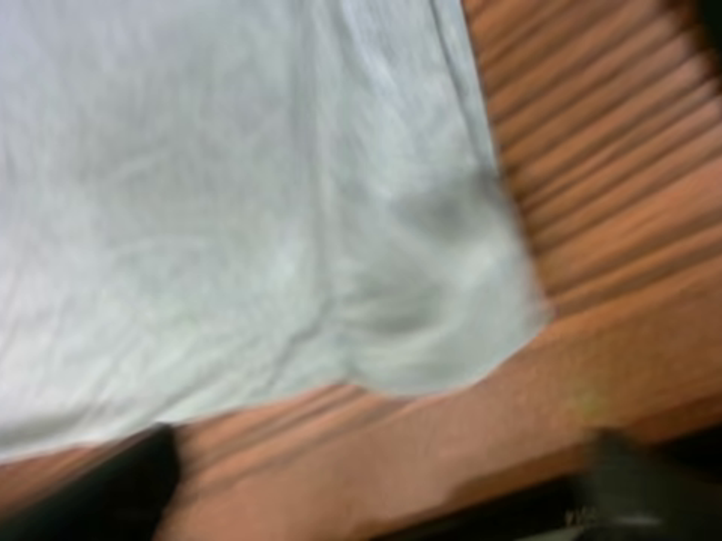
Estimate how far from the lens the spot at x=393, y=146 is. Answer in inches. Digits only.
5.9

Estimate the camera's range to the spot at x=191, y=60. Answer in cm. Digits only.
14.4

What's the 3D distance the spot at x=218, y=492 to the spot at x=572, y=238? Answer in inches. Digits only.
9.5

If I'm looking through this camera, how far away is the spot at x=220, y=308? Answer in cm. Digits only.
19.8

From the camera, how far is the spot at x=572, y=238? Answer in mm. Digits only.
159

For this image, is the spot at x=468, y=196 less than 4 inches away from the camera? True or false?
false

